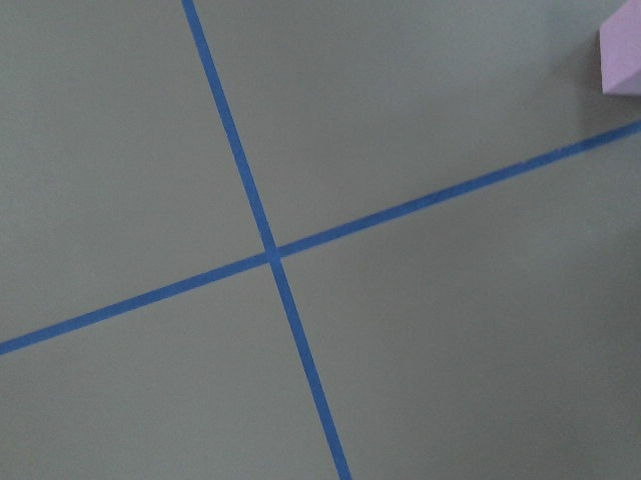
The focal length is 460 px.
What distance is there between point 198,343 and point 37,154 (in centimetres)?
21.7

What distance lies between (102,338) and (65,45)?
0.852ft

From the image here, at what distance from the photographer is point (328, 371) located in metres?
0.394

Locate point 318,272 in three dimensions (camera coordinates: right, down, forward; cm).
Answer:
(-0.1, 2.6, 39.9)

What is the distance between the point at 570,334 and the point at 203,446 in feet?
1.067

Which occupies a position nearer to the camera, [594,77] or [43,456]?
[43,456]

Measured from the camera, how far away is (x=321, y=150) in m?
0.408

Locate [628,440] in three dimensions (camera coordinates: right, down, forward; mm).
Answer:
(262, 169, 393)

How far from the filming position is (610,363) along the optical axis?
397 mm

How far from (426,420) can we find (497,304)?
0.380 ft

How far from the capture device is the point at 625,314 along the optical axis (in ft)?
1.311

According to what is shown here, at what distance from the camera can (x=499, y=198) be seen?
40.6 centimetres

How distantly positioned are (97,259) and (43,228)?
0.179ft

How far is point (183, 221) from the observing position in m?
0.401

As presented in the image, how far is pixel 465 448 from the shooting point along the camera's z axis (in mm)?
391

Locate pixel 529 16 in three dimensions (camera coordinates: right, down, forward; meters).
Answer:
(0.188, -0.204, 0.418)

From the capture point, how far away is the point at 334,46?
0.415 metres

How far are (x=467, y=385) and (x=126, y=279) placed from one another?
0.303 metres

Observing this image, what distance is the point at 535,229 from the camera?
40.4 centimetres
